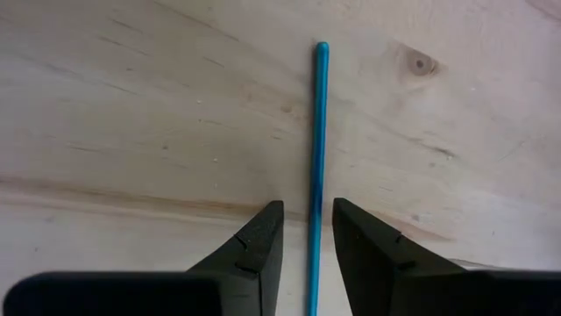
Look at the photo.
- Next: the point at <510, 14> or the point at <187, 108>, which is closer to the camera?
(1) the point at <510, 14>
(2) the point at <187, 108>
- (2) the point at <187, 108>
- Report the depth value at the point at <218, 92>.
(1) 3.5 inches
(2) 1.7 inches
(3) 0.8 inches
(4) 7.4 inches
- (1) 3.5 inches
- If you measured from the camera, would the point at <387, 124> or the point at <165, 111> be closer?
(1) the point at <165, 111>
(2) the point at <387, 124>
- (1) the point at <165, 111>
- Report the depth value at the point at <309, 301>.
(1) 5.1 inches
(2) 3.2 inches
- (1) 5.1 inches
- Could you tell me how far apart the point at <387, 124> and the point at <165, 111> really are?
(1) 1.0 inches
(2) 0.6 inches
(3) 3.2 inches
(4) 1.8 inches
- (3) 3.2 inches
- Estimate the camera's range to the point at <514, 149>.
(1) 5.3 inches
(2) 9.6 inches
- (1) 5.3 inches
